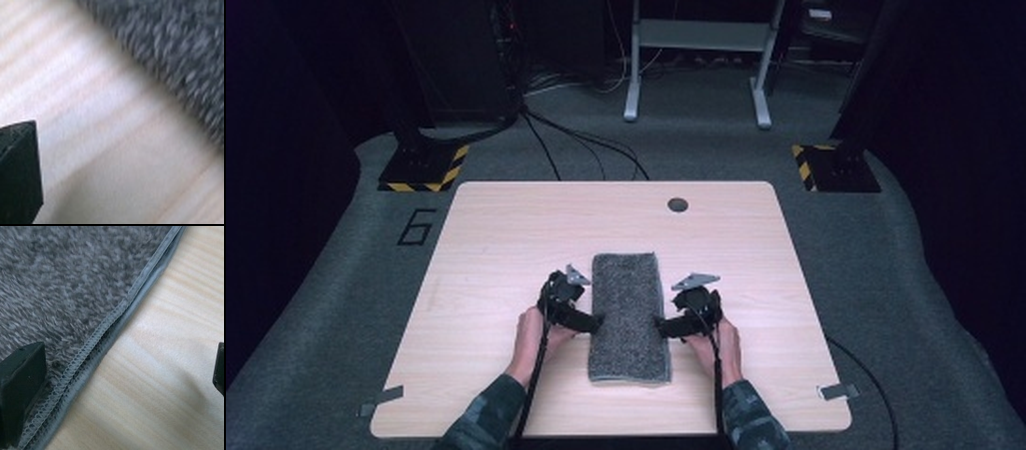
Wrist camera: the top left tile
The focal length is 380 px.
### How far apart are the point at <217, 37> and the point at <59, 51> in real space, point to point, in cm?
around 5.4 cm

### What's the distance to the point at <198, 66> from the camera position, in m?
around 0.097 m

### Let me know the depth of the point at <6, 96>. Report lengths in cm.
around 12.4 cm

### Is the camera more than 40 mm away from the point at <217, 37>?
yes

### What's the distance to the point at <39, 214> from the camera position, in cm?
around 10.9 cm

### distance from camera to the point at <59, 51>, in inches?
around 5.0 in

